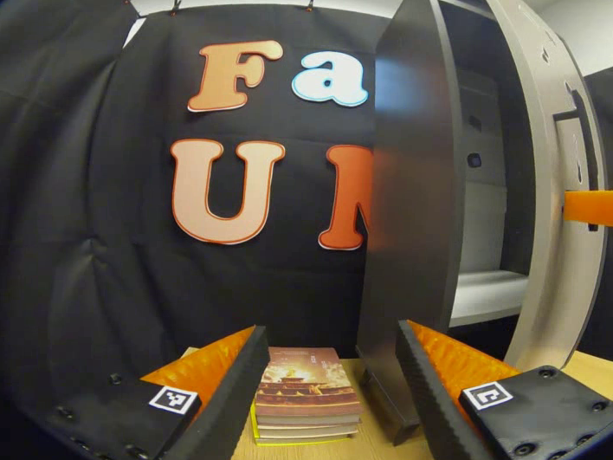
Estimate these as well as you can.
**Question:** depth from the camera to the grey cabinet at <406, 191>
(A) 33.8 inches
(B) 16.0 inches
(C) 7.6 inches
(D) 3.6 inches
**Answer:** B

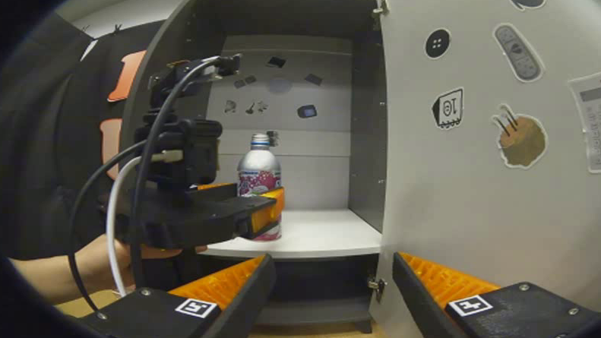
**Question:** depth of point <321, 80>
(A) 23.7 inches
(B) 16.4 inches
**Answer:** A

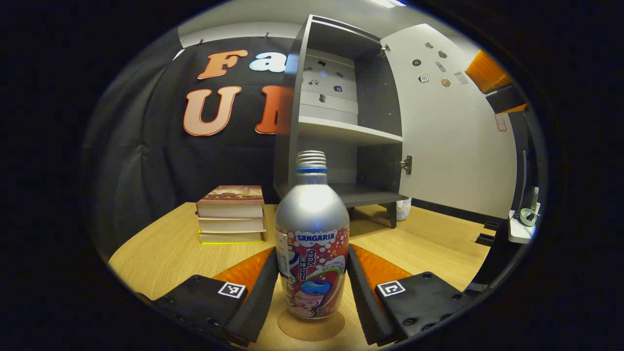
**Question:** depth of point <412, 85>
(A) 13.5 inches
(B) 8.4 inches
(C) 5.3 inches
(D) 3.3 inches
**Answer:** A

